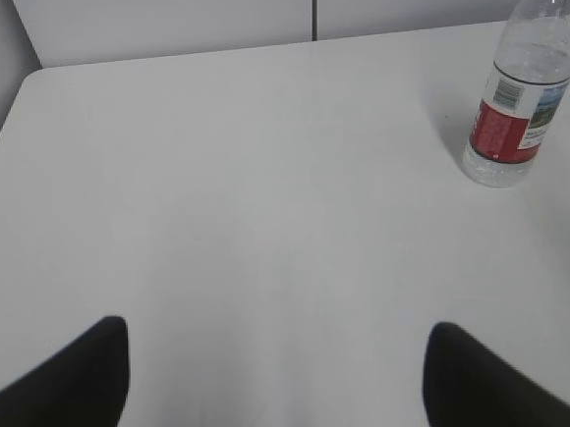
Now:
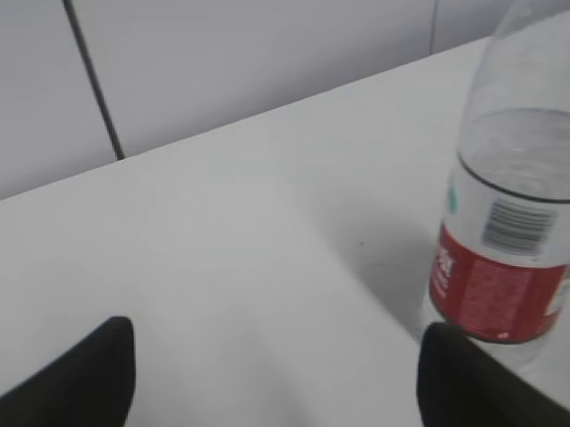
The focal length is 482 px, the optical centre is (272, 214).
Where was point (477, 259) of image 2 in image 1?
[489, 109]
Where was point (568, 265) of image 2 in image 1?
[530, 119]
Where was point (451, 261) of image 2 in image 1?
[480, 112]
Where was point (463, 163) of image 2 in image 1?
[494, 60]
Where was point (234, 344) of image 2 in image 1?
[360, 144]
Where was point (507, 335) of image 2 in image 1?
[497, 156]
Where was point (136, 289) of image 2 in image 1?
[314, 110]
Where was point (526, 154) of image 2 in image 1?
[518, 58]
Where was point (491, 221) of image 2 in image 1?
[498, 89]
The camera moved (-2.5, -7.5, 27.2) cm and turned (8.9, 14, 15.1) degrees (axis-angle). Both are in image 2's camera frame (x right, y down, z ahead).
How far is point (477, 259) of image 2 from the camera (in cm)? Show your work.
Same point in image 1: (489, 109)
Lens distortion: small
Without the rotation = (489, 109) rotated by (-8.9, -14, -15.1) degrees = (335, 156)
Shift in x = 335 - 477 = -142 px
Pixels from centre = 335 - 272 = 63 px
Depth = (focal length * move right - pixels from centre * move ahead) / shift = (482 * (-2.5) - 63 * 27.2) / (-142) = (-1205 - 1713.6) / (-142) = -2918.6 / (-142) = 20.6 cm
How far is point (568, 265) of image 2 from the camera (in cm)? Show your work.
Same point in image 1: (530, 119)
Lens distortion: small
Without the rotation = (530, 119) rotated by (-8.9, -14, -15.1) degrees = (370, 157)
Shift in x = 370 - 568 = -198 px
Pixels from centre = 370 - 272 = 98 px
Depth = (focal length * move right - pixels from centre * move ahead) / shift = (482 * (-2.5) - 98 * 27.2) / (-198) = (-1205 - 2665.6) / (-198) = -3870.6 / (-198) = 19.5 cm
